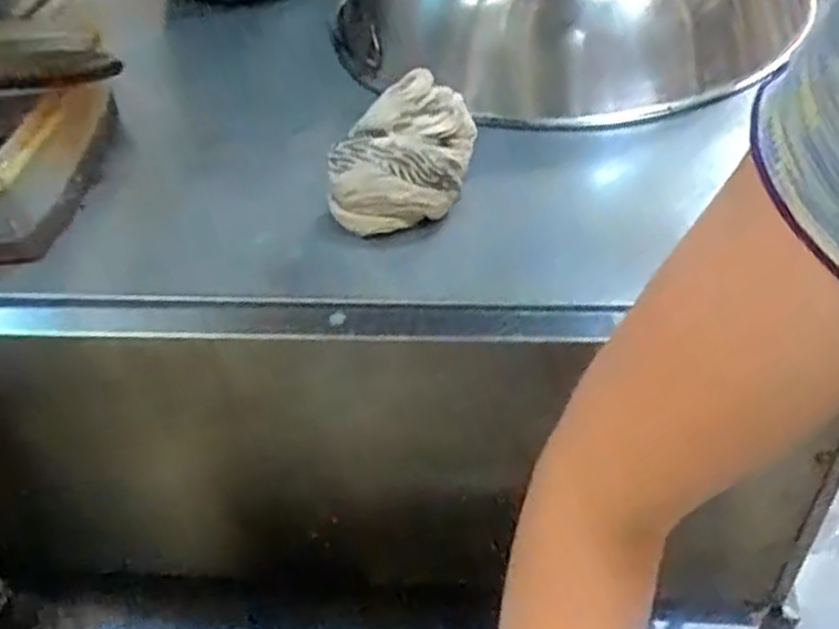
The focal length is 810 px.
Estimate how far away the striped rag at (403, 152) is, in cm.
46.9
